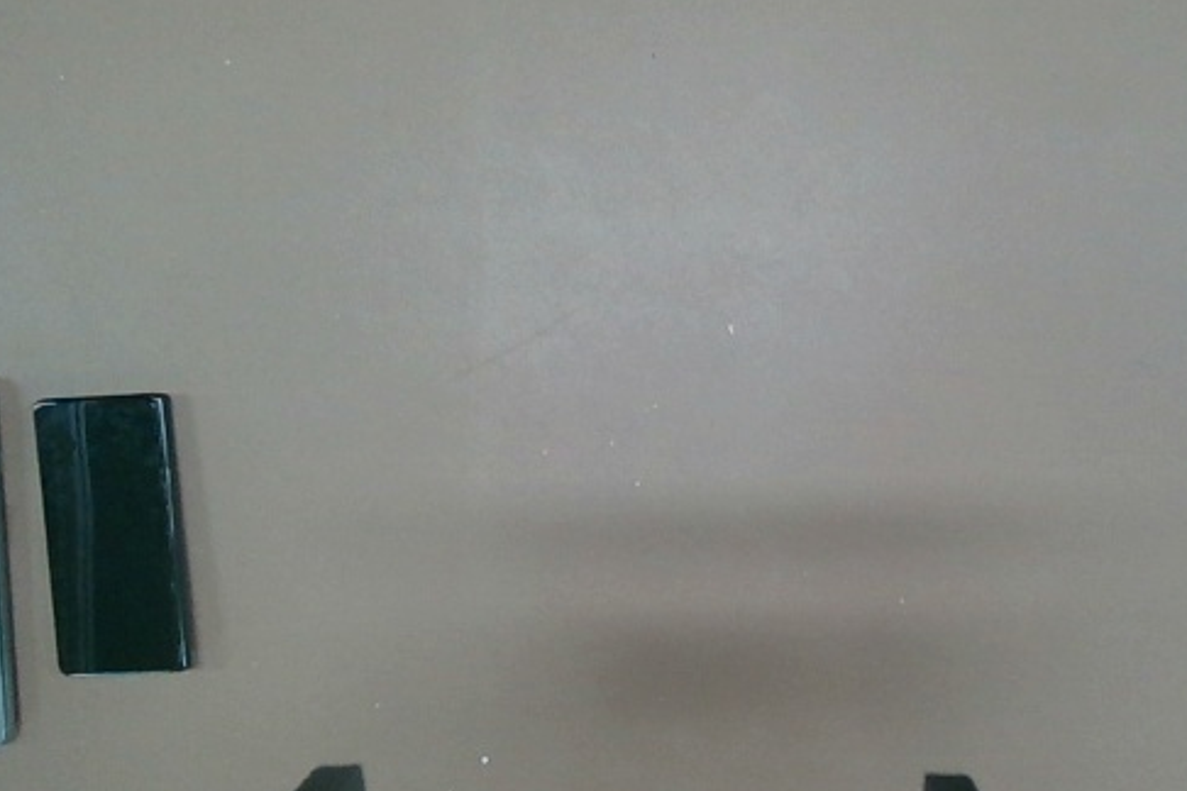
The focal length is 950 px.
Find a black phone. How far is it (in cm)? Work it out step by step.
Location: (116, 533)
Endpoints: (101, 396), (127, 671)
Size in the image = √((127 - 101)² + (671 - 396)²) = 276 px
True size ≈ 15.7 cm
Depth = focal length × true size / size in the image = 950 × 15.7 / 276 = 54.0 cm
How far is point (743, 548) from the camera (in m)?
0.533
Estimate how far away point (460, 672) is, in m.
0.540
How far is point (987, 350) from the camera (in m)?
0.522
